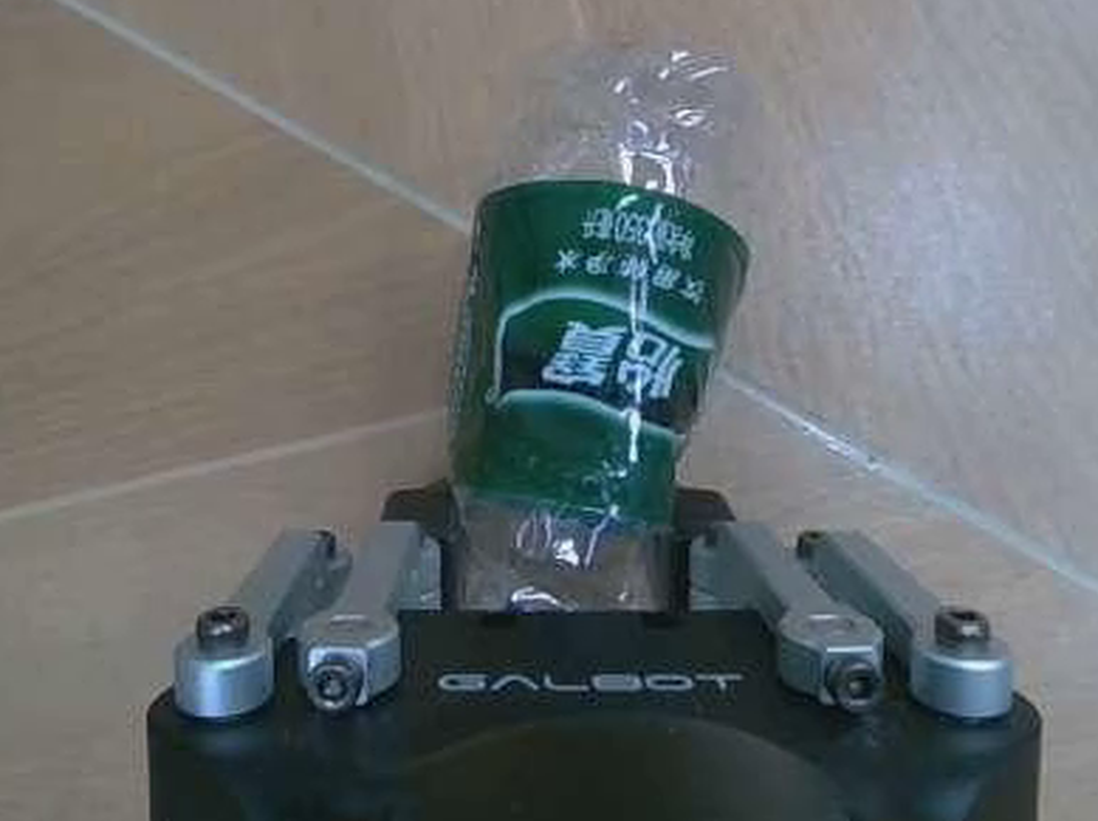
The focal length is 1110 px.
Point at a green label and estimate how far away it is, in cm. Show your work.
Pixel: (602, 283)
Opposite edges: (558, 505), (622, 184)
Size in the image = √((622 - 558)² + (505 - 184)²) = 327 px
Real size ≈ 5.0 cm
Depth = focal length · real size / size in the image = 1110 · 5.0 / 327 = 17.0 cm
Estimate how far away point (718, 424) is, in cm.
24.1
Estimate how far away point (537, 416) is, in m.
0.171
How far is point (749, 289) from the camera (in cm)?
24.9
